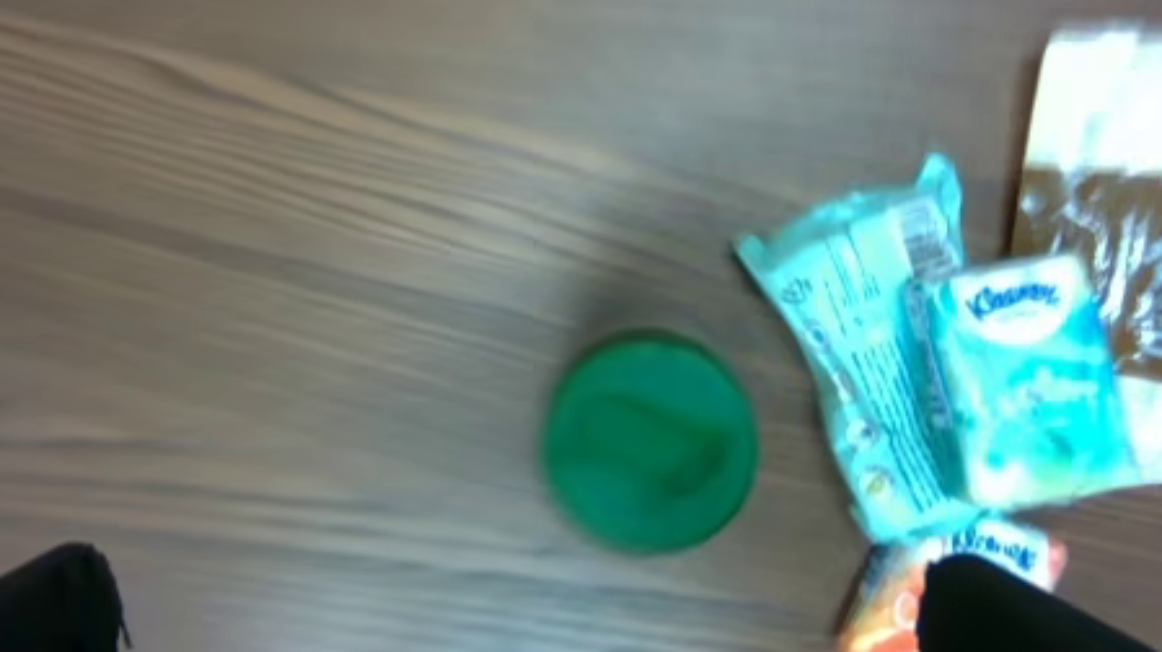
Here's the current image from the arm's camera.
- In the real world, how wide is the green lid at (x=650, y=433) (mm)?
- 63 mm
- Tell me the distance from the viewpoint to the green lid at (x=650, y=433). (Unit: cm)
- 25.4 cm
